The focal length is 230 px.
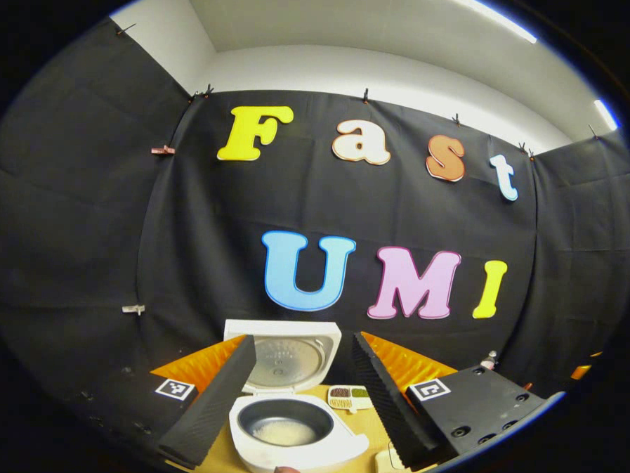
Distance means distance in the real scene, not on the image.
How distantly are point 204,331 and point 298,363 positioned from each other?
1.721 feet

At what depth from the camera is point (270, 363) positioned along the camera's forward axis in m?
0.40

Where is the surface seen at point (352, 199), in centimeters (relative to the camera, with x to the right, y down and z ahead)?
(13.8, -15.2, 81.1)

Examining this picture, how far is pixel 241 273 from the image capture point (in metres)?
0.78

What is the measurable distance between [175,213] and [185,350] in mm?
650

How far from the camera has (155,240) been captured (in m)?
0.73

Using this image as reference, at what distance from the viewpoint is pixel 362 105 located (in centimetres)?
87.8

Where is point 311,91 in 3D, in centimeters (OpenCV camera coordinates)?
(-0.4, -83.4, 91.5)

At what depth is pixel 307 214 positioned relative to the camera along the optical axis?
80.4cm

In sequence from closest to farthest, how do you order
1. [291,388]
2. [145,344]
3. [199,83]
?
[291,388], [145,344], [199,83]

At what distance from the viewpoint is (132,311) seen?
1.979ft

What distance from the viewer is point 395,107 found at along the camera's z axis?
85.6cm

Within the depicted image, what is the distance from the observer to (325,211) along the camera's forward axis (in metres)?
0.81

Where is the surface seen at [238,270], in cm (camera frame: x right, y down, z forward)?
(-27.8, 14.1, 77.7)

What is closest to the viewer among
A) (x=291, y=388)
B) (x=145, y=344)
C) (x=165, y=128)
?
(x=291, y=388)

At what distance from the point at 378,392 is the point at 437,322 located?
2.742 feet

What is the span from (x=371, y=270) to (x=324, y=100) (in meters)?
0.89

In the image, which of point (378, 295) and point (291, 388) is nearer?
point (291, 388)

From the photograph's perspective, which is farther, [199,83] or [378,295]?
[199,83]

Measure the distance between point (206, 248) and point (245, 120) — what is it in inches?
26.08

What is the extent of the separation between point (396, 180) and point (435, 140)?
337 millimetres

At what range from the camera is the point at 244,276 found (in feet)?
2.54

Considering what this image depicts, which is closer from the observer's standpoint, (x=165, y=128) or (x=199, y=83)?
(x=165, y=128)
